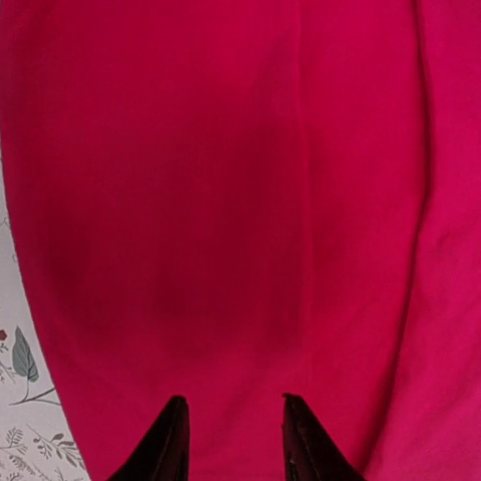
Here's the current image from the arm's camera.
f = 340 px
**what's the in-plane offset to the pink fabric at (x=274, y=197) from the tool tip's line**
The offset is 12 mm to the right and 51 mm up.

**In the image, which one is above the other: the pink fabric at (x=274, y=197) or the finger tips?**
The pink fabric at (x=274, y=197) appears above the finger tips in the image.

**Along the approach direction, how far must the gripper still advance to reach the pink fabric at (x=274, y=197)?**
Estimated 43 mm.

